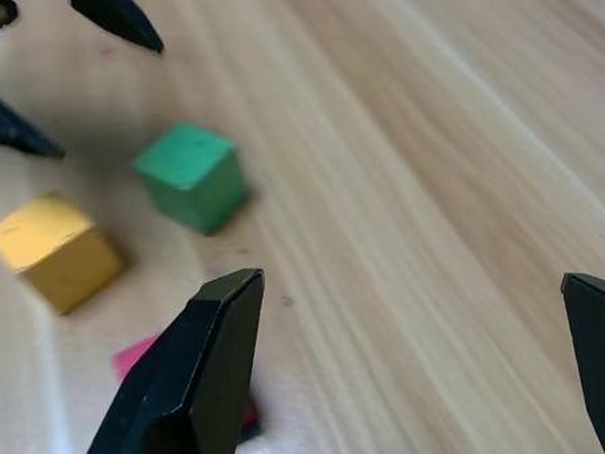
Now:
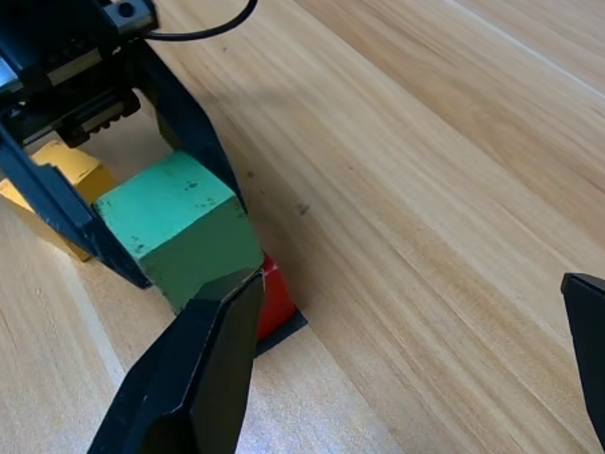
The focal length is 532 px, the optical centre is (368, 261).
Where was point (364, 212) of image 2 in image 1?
[349, 316]
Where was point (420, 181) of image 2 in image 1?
[414, 292]
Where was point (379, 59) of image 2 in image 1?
[401, 143]
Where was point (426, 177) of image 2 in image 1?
[420, 288]
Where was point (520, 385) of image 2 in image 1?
out of view
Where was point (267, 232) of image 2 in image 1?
hidden
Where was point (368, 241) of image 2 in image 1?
[346, 351]
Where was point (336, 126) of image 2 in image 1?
[341, 212]
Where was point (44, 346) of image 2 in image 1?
out of view
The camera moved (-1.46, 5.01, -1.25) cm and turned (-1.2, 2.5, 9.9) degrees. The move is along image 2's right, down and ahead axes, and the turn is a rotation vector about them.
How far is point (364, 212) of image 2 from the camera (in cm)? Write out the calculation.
Match in image 1: (349, 316)
Lens distortion: small
Corrected for the turn = (349, 316) rotated by (1.2, -2.5, -9.9) degrees = (335, 309)
Parallax in y = 309 − 212 = 97 px
Pixels from centre = 309 − 261 = 48 px
Depth = (focal length × move down − pixels from centre × move ahead) ÷ parallax = (532 × 5.01 − 48 × (-1.25)) ÷ 97 = (2665.32 − (-60)) ÷ 97 = 2725.32 ÷ 97 = 28.1 cm
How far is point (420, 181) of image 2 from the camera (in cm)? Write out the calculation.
Match in image 1: (414, 292)
Lens distortion: small
Corrected for the turn = (414, 292) rotated by (1.2, -2.5, -9.9) degrees = (394, 274)
Parallax in y = 274 − 181 = 93 px
Pixels from centre = 274 − 261 = 13 px
Depth = (focal length × move down − pixels from centre × move ahead) ÷ parallax = (532 × 5.01 − 13 × (-1.25)) ÷ 93 = (2665.32 − (-16.25)) ÷ 93 = 2681.57 ÷ 93 = 28.8 cm
